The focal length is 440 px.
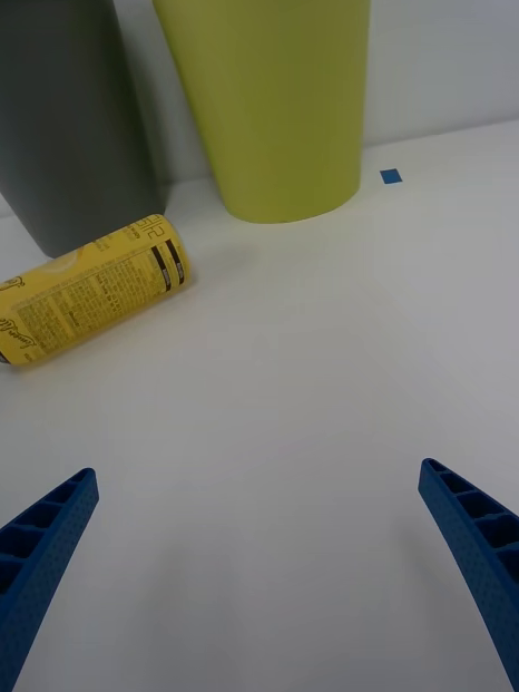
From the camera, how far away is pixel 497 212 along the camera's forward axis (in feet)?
1.292

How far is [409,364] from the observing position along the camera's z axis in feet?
0.914

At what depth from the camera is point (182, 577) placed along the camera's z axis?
20.5 centimetres

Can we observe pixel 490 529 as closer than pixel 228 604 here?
Yes

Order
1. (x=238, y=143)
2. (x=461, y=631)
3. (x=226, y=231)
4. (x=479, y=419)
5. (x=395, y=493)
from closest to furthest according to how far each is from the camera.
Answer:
(x=461, y=631), (x=395, y=493), (x=479, y=419), (x=238, y=143), (x=226, y=231)

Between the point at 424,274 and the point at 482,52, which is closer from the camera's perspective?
the point at 424,274

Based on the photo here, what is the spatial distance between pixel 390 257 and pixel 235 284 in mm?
135

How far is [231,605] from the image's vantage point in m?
0.192

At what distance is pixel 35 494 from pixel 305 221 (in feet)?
1.116

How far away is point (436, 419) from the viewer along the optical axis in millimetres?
245

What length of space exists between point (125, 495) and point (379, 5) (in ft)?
1.789

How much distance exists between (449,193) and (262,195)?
18.8 cm

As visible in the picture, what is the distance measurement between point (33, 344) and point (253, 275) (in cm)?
18.7

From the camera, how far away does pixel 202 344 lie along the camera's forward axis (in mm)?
332

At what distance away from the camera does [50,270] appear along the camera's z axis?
332 millimetres

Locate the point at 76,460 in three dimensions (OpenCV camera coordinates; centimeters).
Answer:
(-11.4, 7.2, 27.0)

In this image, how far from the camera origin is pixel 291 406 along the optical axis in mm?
272

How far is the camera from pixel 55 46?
348mm

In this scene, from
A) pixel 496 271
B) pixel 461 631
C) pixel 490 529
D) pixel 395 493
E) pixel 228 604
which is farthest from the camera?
pixel 496 271

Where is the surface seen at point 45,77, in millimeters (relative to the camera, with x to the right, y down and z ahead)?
(-175, -220, 356)

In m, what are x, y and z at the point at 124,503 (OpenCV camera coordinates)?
(-0.075, 0.088, 0.242)

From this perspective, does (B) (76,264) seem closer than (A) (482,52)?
Yes

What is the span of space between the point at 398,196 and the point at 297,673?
421 mm
